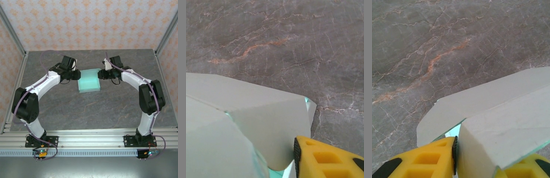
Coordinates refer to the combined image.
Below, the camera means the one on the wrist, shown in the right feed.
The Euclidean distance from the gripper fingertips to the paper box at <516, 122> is 0.039 m.
